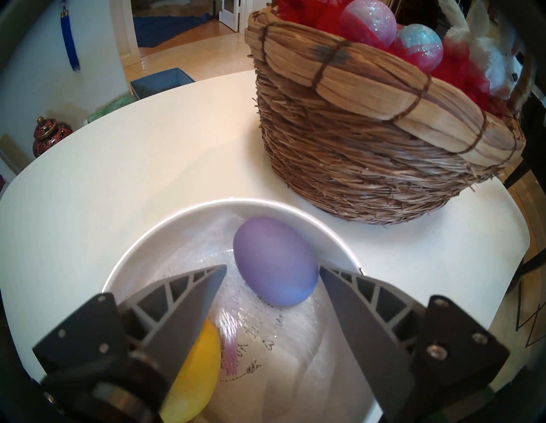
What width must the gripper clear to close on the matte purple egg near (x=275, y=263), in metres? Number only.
0.054
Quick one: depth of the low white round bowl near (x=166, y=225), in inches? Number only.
4.3
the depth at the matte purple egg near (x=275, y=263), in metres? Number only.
0.108
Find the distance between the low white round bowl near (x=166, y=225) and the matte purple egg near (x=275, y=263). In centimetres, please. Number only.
6.3
